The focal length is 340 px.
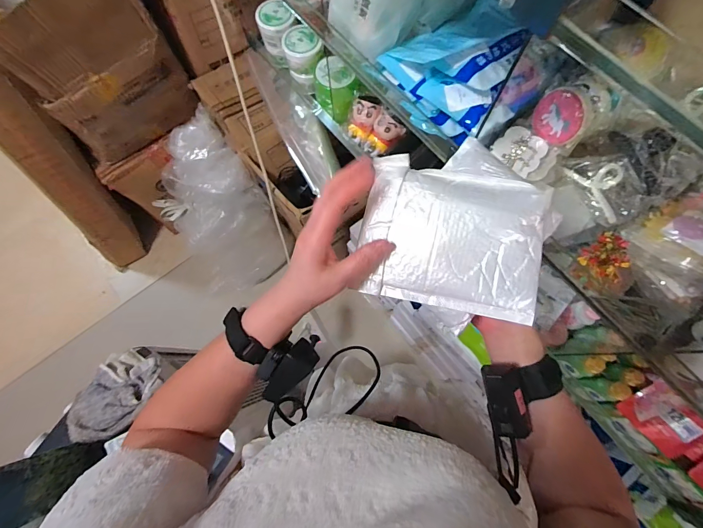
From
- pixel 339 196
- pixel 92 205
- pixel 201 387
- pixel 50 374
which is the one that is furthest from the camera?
pixel 50 374

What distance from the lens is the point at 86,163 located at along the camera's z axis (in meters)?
1.050

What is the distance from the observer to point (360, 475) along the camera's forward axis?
0.785ft

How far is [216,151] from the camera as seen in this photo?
108.4 centimetres

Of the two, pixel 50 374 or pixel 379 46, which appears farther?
pixel 50 374

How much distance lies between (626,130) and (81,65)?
1108 millimetres

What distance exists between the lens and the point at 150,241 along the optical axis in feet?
4.878

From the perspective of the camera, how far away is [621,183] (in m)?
0.466

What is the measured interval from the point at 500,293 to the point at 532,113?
13.11 inches

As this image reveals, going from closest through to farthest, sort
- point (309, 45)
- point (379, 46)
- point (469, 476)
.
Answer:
1. point (469, 476)
2. point (379, 46)
3. point (309, 45)

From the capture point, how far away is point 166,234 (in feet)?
4.961

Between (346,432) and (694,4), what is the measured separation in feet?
1.943

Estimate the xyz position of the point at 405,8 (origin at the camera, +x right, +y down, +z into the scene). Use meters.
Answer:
(0.078, -0.368, 0.489)

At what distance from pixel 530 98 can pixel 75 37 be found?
3.156 ft

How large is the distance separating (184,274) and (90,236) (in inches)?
14.21

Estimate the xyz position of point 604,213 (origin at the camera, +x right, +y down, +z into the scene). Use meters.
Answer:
(0.358, -0.071, 0.480)

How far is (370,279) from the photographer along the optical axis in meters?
0.334

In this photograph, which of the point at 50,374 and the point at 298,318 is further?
the point at 50,374

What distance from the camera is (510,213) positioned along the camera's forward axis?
0.992 ft

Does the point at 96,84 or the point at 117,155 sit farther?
the point at 117,155

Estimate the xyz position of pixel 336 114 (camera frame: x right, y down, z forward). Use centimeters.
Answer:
(-3.6, -35.6, 80.7)

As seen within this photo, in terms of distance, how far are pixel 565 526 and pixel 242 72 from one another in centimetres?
124.6

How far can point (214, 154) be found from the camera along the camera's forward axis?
1.085m
